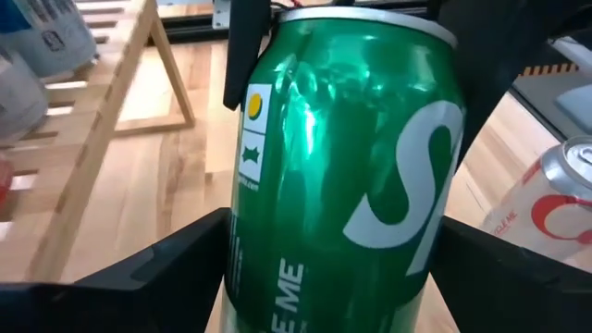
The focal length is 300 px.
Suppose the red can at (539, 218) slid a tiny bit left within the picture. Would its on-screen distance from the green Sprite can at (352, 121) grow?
no
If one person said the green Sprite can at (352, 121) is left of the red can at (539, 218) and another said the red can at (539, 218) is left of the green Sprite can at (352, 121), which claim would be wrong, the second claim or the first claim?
the second claim
